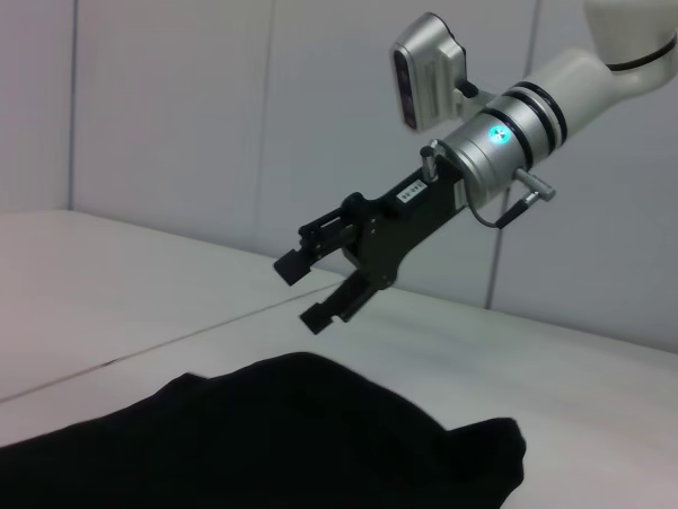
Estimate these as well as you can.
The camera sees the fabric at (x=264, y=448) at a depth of 0.428 meters.
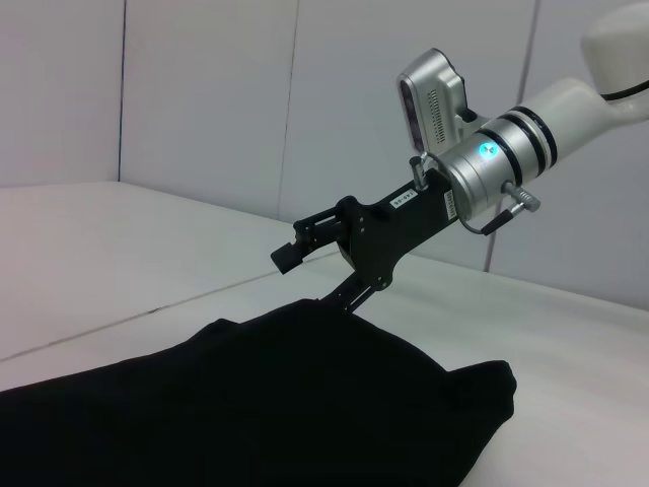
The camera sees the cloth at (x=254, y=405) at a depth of 0.412 meters.
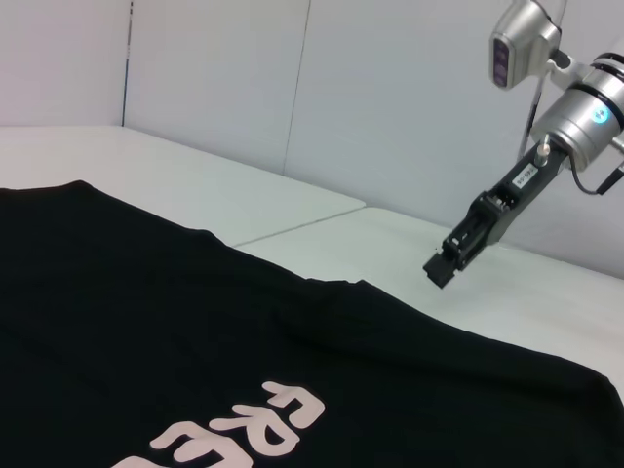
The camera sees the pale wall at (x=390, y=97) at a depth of 0.899 meters.
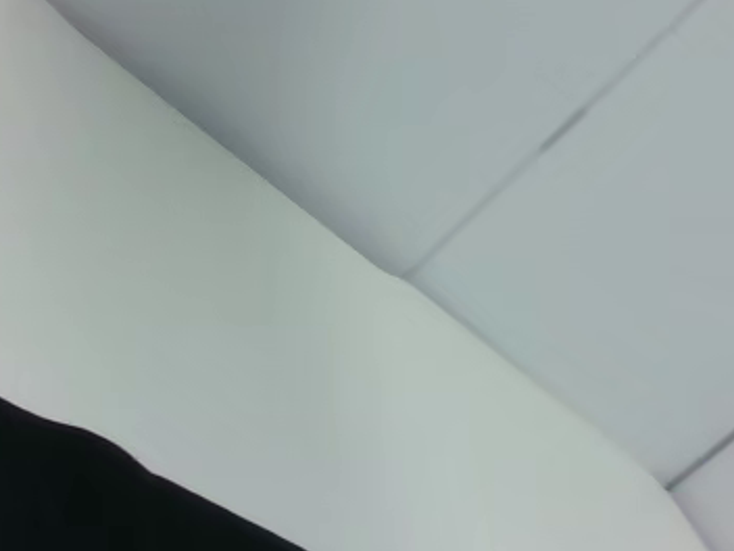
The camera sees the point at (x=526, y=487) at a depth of 0.843 meters.
